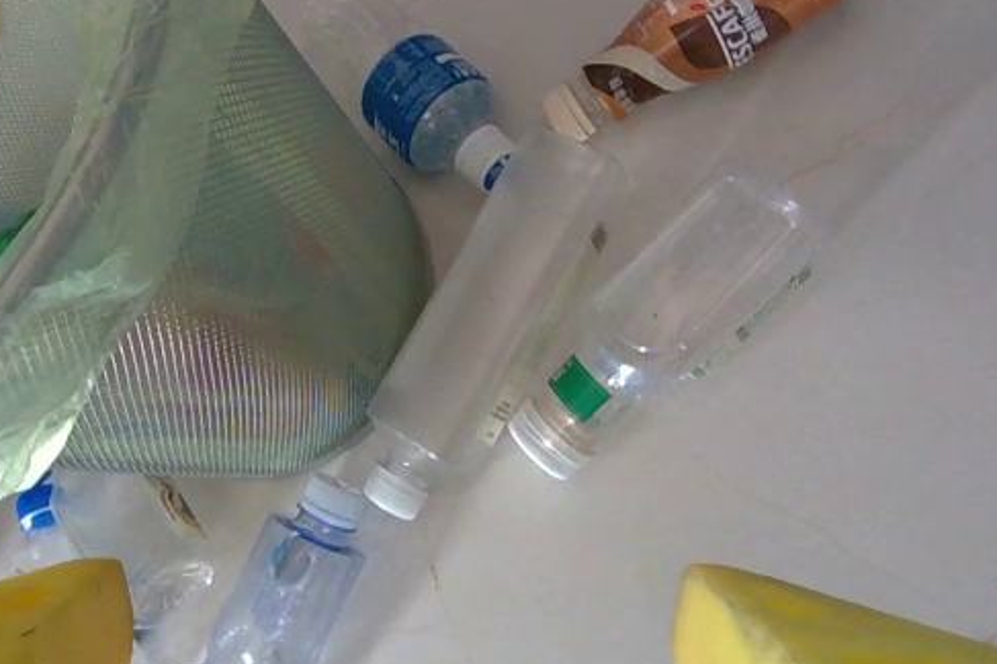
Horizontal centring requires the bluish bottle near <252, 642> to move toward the right.
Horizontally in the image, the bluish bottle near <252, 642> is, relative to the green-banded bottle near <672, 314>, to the left.
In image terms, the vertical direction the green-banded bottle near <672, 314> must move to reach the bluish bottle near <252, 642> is down.
